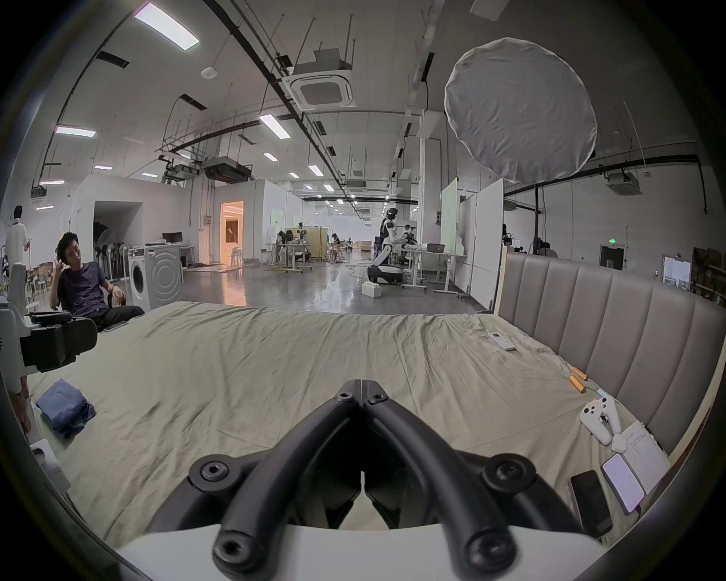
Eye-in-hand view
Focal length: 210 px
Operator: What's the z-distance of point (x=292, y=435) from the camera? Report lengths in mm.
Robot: 61 millimetres from the camera.
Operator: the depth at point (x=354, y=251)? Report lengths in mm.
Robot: Point (x=354, y=251) sits about 7191 millimetres away.
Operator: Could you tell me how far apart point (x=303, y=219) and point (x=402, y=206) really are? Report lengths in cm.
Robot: Straight line: 357.8 centimetres.
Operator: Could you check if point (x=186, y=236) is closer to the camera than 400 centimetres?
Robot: Nope
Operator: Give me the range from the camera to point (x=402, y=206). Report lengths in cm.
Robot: Point (x=402, y=206) sits about 702.8 centimetres away.
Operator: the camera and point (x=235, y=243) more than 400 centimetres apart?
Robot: Yep
